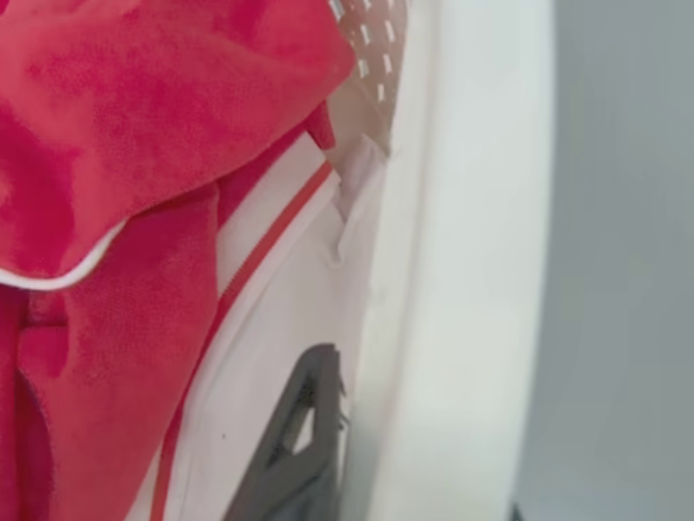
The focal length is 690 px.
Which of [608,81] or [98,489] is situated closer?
[98,489]

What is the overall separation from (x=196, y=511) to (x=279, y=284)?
68 millimetres

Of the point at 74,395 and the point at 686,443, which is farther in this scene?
the point at 686,443

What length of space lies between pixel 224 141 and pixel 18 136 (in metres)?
0.04

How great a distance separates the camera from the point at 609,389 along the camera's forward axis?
21.3 cm

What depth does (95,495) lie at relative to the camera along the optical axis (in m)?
0.17

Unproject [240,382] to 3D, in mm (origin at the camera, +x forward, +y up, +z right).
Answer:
(182, -32, -28)

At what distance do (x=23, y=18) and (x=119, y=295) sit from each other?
6.8cm

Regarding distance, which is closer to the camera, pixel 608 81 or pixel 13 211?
pixel 13 211

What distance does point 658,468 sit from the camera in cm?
20.7

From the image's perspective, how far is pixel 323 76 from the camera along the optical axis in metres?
0.16

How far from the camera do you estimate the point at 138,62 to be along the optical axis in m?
0.14

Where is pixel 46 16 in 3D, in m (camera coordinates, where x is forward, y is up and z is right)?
(0.155, 0.054, -0.066)

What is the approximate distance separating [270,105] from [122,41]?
0.03 metres

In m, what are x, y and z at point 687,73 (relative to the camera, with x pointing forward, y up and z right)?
(0.223, 0.061, 0.112)

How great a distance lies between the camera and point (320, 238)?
0.19 m

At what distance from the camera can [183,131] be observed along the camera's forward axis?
0.14m

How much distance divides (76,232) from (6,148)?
0.073ft

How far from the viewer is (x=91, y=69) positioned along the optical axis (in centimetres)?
13.8

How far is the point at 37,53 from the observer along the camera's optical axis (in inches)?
5.50

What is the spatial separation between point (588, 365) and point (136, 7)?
6.46 inches
